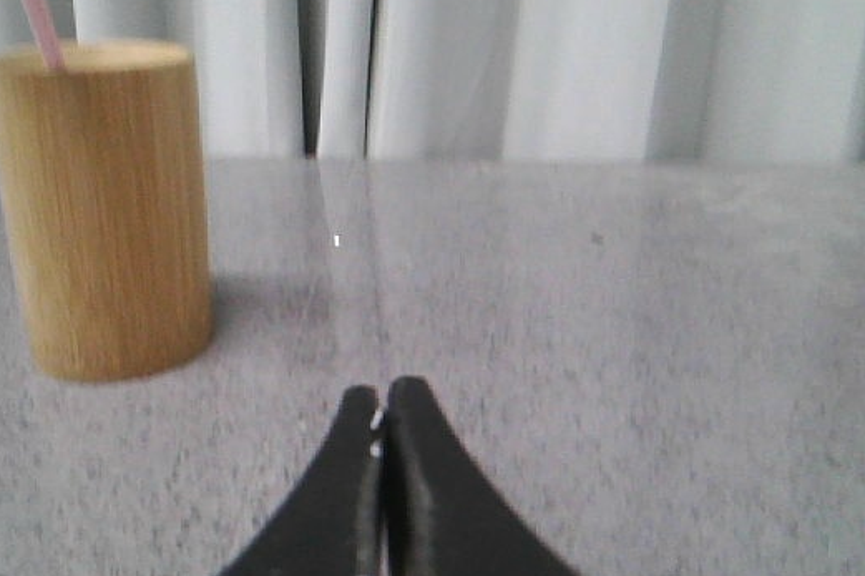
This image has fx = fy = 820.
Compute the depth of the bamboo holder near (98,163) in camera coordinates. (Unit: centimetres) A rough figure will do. 31 centimetres
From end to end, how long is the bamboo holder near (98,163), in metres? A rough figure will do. 0.15 metres
